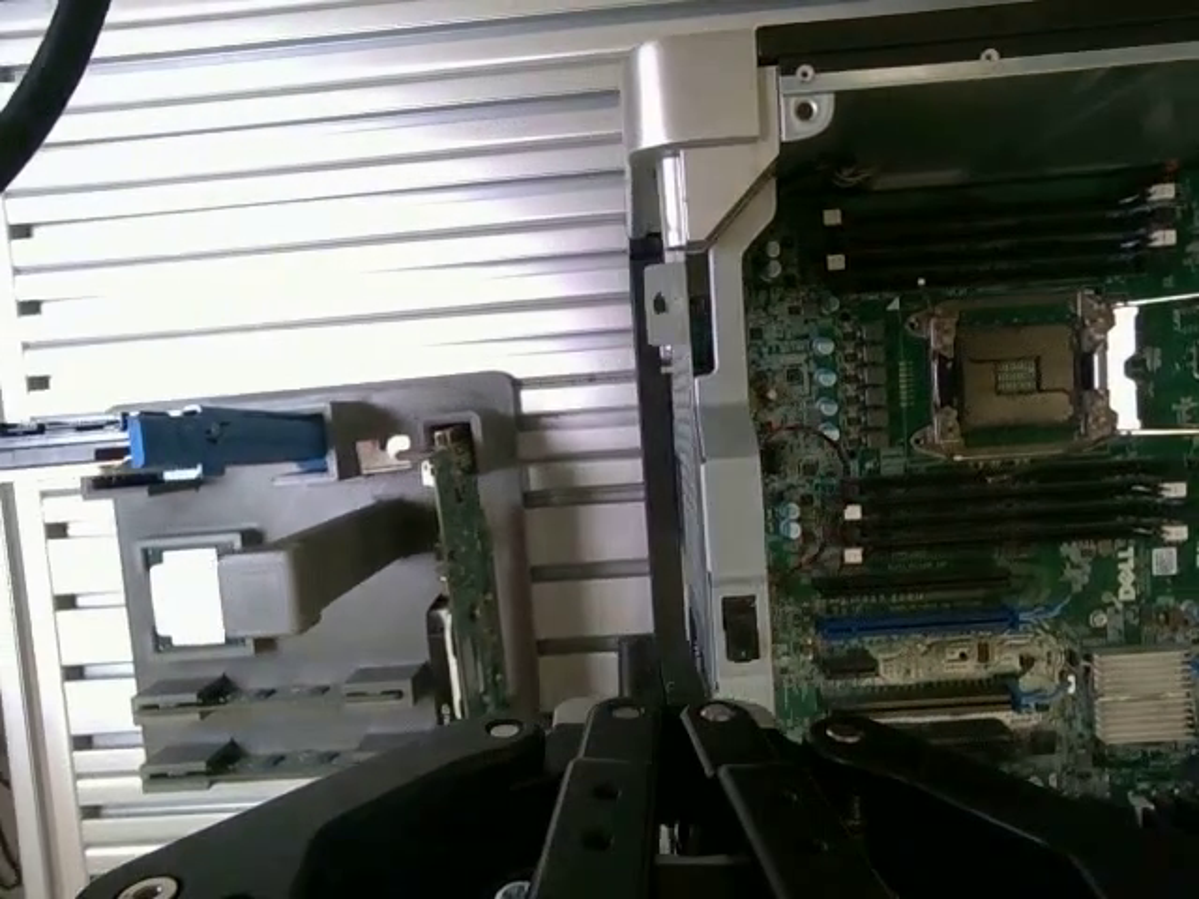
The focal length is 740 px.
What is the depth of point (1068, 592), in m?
0.355
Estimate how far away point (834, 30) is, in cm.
19.9
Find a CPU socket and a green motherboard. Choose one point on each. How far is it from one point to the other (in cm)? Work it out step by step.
CPU socket: at (1018, 366), depth ≈ 34.7 cm
Green motherboard: at (976, 354), depth ≈ 34.7 cm
Gap across the image ≈ 2.0 cm
Depth gap = 34.7 - 34.7 = 0.0 cm
Total distance = sqrt(gap across the image^2 + depth gap^2) = sqrt(2.0^2 + 0.0^2) = 2.0 cm
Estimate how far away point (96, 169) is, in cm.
38.5
